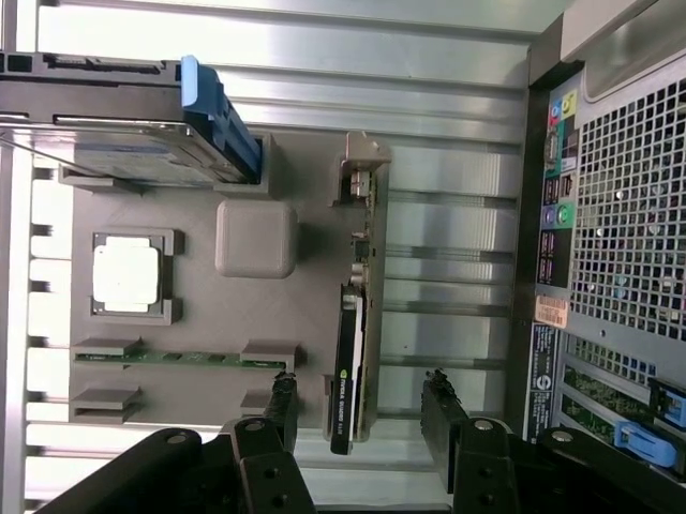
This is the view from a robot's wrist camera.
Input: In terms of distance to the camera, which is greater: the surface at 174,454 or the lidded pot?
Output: no lidded pot visible
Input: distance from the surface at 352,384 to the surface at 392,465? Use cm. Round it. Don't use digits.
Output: twelve centimetres
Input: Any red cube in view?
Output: no
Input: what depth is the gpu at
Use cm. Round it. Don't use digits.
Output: twenty-two centimetres
